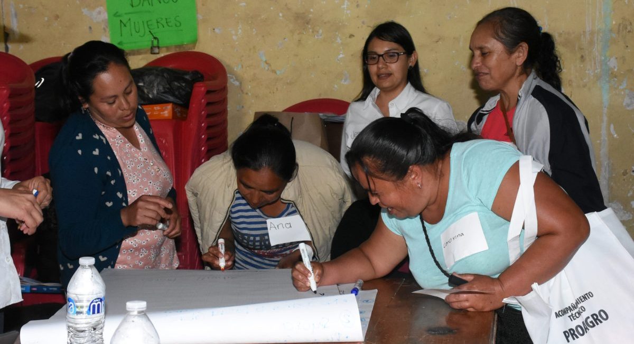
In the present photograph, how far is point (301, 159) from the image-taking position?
284 centimetres

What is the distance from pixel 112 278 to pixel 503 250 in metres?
1.28

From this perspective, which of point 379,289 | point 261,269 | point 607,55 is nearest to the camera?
point 379,289

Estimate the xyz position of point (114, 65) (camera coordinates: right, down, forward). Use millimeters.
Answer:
(-774, -407, 2408)

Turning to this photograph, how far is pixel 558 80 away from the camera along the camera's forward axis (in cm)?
271

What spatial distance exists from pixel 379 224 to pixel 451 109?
1079 mm

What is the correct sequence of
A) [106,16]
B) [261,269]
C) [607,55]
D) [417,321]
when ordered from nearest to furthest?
[417,321] < [261,269] < [607,55] < [106,16]

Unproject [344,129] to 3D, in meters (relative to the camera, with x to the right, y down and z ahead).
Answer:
(0.14, -0.21, 3.15)

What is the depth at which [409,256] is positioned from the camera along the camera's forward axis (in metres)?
2.08

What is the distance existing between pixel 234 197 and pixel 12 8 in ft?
8.53

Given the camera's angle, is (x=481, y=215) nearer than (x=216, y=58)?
Yes

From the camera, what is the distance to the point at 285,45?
13.0 feet

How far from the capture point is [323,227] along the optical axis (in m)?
2.79

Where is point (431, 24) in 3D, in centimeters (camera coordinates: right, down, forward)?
(67, -87, 369)

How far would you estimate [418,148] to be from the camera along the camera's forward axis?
1897 millimetres

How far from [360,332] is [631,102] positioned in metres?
2.63

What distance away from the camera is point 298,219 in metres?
2.72

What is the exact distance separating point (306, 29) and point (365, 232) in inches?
65.4

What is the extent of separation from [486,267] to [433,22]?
7.02ft

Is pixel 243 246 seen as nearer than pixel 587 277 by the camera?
No

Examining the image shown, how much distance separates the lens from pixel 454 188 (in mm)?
1929

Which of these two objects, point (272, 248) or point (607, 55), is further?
point (607, 55)

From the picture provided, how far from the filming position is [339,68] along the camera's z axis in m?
3.88
